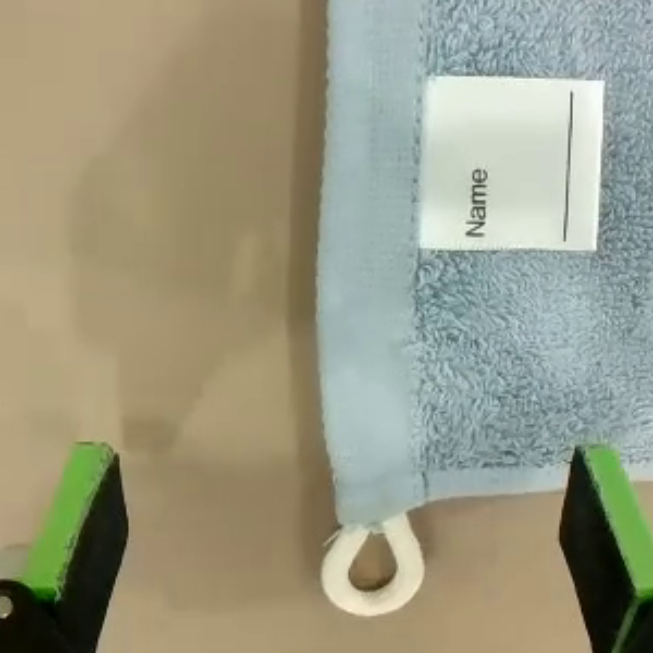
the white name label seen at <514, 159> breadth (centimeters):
3.4
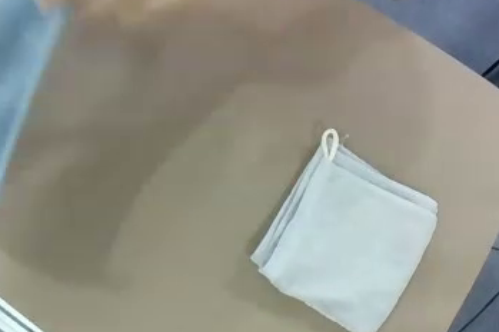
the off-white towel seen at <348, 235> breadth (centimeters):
17.4
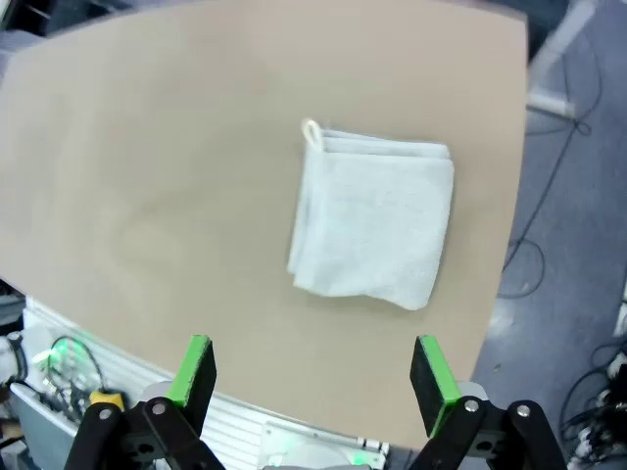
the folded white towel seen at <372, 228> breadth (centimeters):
17.6
